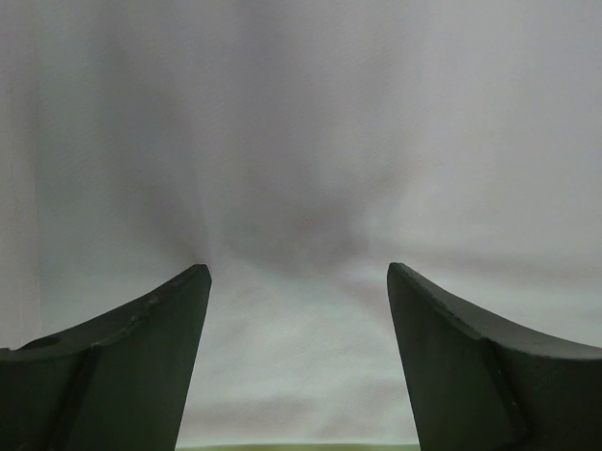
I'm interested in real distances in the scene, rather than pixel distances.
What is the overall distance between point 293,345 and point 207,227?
0.07 metres

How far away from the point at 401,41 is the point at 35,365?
0.466ft

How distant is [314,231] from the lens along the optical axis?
16.1cm

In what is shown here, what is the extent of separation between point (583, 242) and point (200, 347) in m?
0.20

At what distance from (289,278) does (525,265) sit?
12.1 cm

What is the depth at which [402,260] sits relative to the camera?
17.7 cm

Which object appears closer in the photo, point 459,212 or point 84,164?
point 84,164

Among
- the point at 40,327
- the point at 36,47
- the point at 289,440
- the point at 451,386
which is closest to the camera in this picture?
the point at 451,386

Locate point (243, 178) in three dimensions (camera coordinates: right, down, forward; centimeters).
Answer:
(-2.2, -1.8, 14.6)

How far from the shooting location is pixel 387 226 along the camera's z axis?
168 millimetres

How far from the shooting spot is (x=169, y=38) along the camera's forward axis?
123mm

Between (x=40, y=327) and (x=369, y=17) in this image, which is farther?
(x=40, y=327)

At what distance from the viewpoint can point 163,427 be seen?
10.1 cm

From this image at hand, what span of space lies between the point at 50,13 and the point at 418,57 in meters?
0.12

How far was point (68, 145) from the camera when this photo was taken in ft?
0.43

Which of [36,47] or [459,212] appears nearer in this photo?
[36,47]

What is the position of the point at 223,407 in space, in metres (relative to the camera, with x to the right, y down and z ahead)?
(-0.039, 0.091, 0.190)

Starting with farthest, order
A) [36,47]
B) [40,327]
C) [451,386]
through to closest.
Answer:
[40,327] → [36,47] → [451,386]

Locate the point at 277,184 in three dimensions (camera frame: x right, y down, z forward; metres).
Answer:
(-0.009, -0.017, 0.150)

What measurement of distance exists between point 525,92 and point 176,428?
0.18 metres

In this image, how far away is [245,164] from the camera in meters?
0.14

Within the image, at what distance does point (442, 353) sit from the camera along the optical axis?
94 millimetres

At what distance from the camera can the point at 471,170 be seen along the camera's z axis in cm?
16.5
